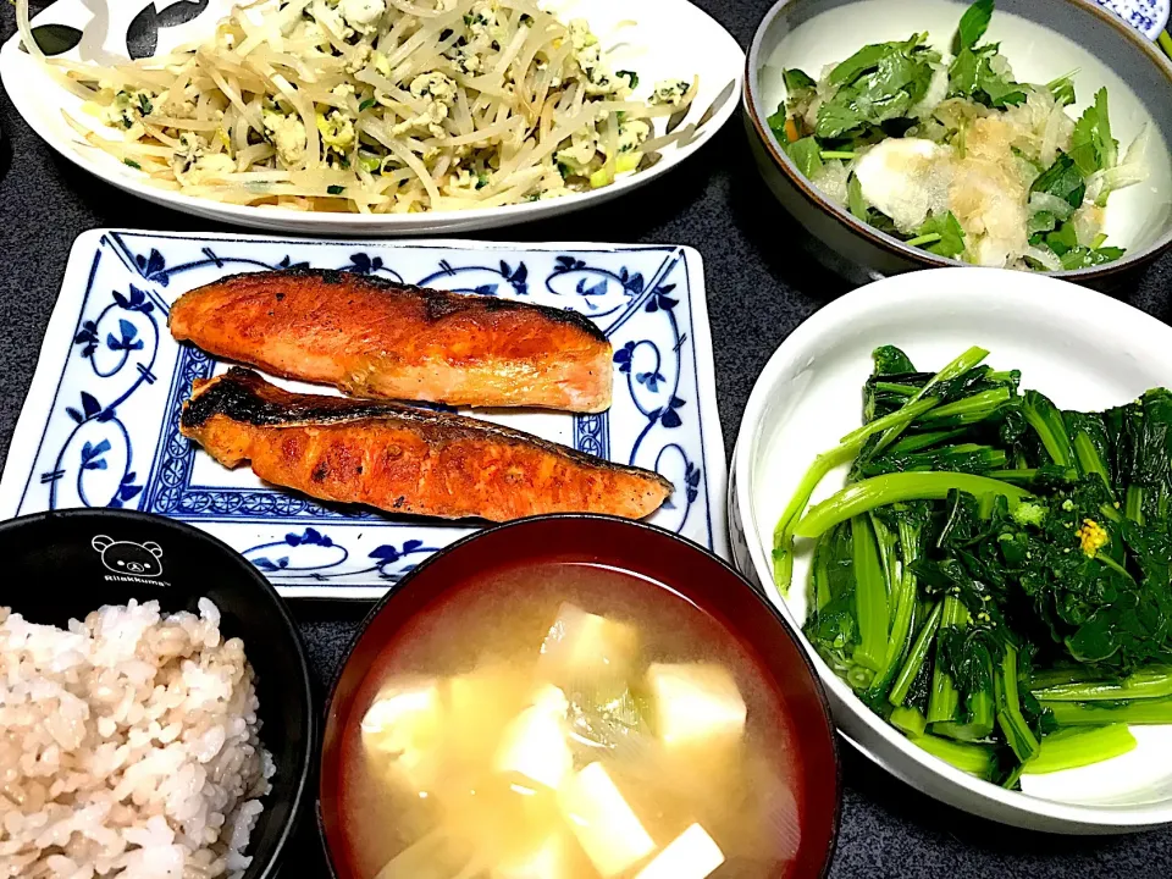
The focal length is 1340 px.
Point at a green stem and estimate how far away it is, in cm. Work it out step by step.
Pixel: (896, 495)
Edges: (794, 529), (1028, 492)
Size in the image = sqrt((1028 - 794)^2 + (529 - 492)^2) = 237 px
Real size: about 6.0 cm
Distance from the camera = focal length * real size / size in the image = 1340 * 6.0 / 237 = 33.9 cm
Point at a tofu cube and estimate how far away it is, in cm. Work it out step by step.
Pixel: (407, 729)
Edges: (402, 681), (413, 786)
Size in the image = sqrt((413 - 402)^2 + (786 - 681)^2) = 106 px
Real size: about 2.4 cm
Distance from the camera = focal length * real size / size in the image = 1340 * 2.4 / 106 = 30.3 cm
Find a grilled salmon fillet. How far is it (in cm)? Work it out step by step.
Pixel: (407, 455)
Edges: (183, 415), (663, 499)
Size in the image = sqrt((663 - 183)^2 + (499 - 415)^2) = 487 px
Real size: about 13.6 cm
Distance from the camera = focal length * real size / size in the image = 1340 * 13.6 / 487 = 37.4 cm
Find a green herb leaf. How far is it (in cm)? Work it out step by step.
Pixel: (877, 87)
Edges: (816, 133), (929, 48)
Size in the image = sqrt((929 - 816)^2 + (133 - 48)^2) = 141 px
Real size: about 4.7 cm
Distance from the camera = focal length * real size / size in the image = 1340 * 4.7 / 141 = 44.7 cm
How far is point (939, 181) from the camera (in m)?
0.42
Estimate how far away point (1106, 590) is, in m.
0.31
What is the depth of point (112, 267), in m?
0.41
